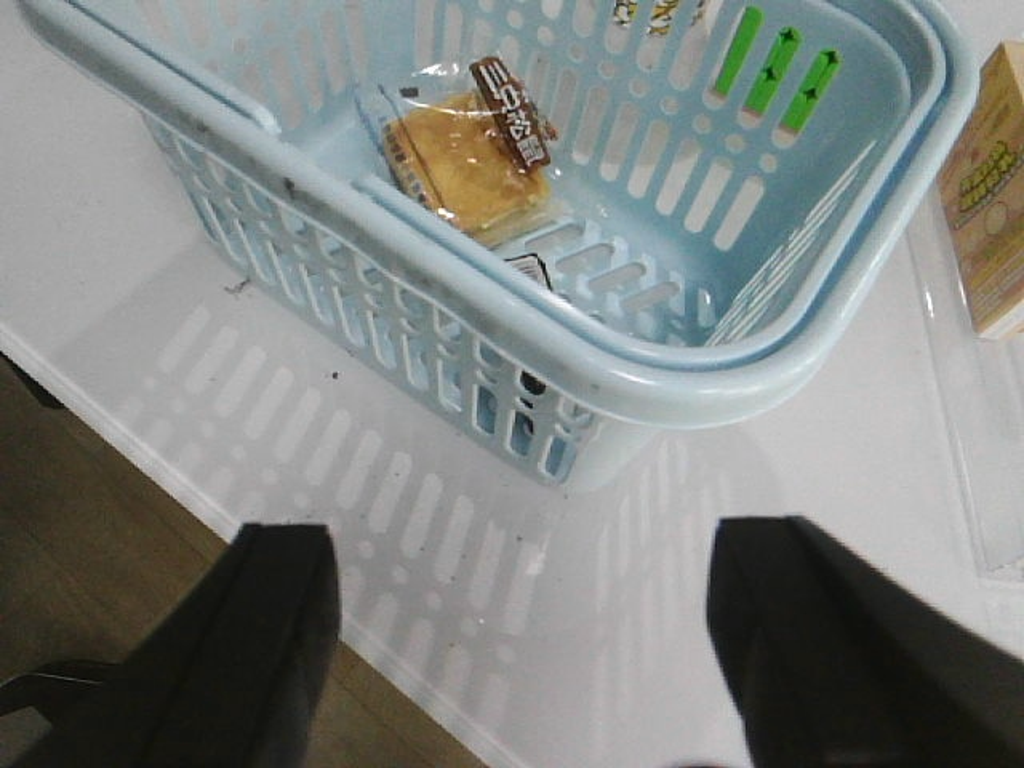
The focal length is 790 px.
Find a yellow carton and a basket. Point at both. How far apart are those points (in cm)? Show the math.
Yellow carton: at (980, 180), depth ≈ 46.5 cm
Basket: at (752, 148), depth ≈ 38.3 cm
Difference across the image ≈ 15.8 cm
Depth difference = 46.5 − 38.3 = 8.2 cm
Total distance = √(difference across the image² + depth difference²) = √(15.8² + 8.2²) = 17.8 cm
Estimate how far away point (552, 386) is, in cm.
22.5
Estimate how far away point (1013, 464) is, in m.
0.426
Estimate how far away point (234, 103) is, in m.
0.242
